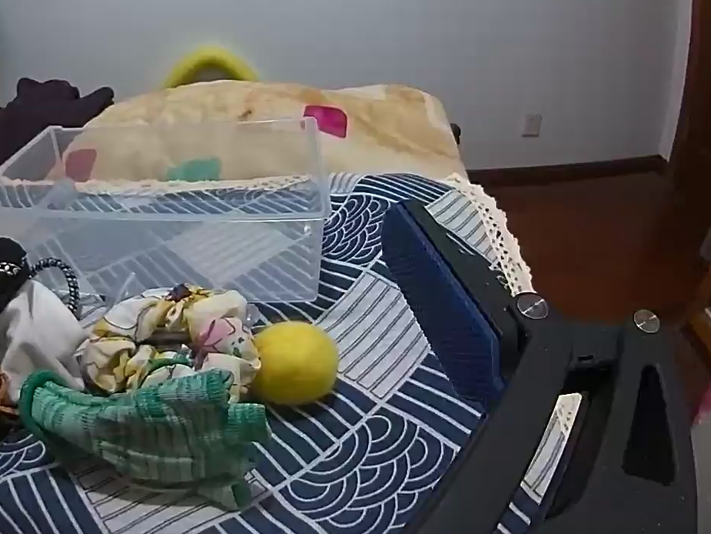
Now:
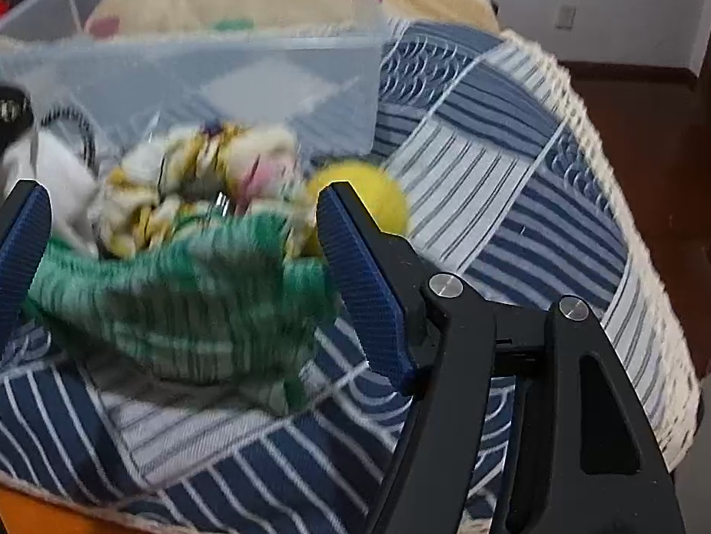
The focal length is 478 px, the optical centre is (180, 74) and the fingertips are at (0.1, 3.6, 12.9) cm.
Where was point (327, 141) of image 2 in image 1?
[279, 291]
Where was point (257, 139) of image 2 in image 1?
[215, 302]
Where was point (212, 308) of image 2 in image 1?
[175, 433]
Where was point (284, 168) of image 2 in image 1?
[234, 328]
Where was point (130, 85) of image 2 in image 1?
[107, 234]
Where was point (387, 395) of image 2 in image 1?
[319, 495]
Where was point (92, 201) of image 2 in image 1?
[79, 345]
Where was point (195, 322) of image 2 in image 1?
[163, 442]
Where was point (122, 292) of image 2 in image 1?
[109, 420]
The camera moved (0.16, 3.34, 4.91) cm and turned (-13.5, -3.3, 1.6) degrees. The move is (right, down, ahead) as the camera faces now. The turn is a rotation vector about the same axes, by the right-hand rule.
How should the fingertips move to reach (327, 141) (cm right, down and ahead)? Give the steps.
Match in image 1: (279, 291)
Lens distortion: too large to triangulate
Depth ≈ 24.7 cm
Right of the camera ≈ 8.0 cm
Down from the camera ≈ 3.6 cm
From the fingertips = (right, down, depth) - fingertips = (8.0, 3.6, 24.7) - (0.1, 3.6, 12.9) = (7.9, 0.0, 11.8) cm
Would the fingertips close on that exact spot? no
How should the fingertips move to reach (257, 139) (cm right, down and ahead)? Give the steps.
Match in image 1: (215, 302)
Lens distortion: too large to triangulate
Depth ≈ 19.0 cm
Right of the camera = (x - centre x) · depth / focal length = (257 - 180) · 19.0 / 478 = 3.1 cm
Down from the camera = (y - centre y) · depth / focal length = (139 - 74) · 19.0 / 478 = 2.6 cm
From the fingertips = (right, down, depth) - fingertips = (3.1, 2.6, 19.0) - (0.1, 3.6, 12.9) = (3.0, -1.0, 6.1) cm
Would the fingertips close on that exact spot? no
